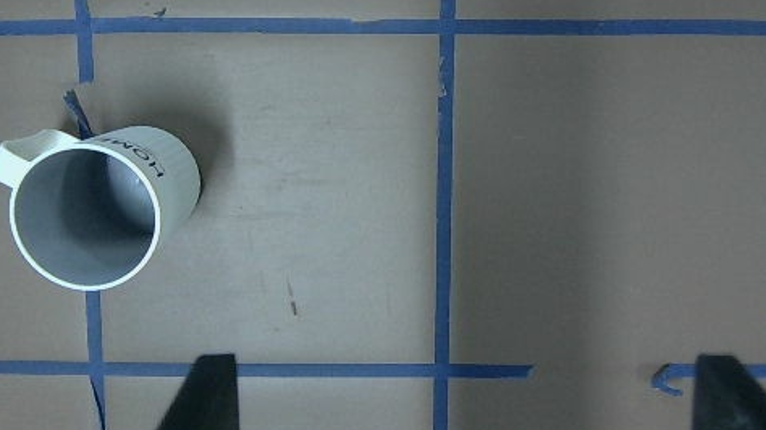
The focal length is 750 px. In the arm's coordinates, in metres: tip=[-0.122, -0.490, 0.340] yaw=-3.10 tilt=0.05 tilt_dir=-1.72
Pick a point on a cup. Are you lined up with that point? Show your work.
Cup: at (97, 202)
Spot straight below the gripper: (420, 158)
Gap right in the picture ≈ -0.216 m
Gap up in the picture ≈ -0.025 m
Picture right, in the arm's axes = (cos(yaw), sin(yaw)) = (cos(-3.10), sin(-3.10)) = (-0.999, -0.042)
Picture up, in the arm's axes = (-sin(yaw), cos(yaw)) = (0.042, -0.999)
Move = gap right · picture right + gap up · picture up = -0.216 · (-0.999, -0.042) + (-0.025) · (0.042, -0.999) = (0.215, 0.034) m
New position = tip + move = (-0.122, -0.490) + (0.215, 0.034) = (0.093, -0.456) m
Distance to move = √(0.215² + 0.034²) = 0.218 m
Lined up (within 0.02 m)? 0.218 ≥ 0.02, so no
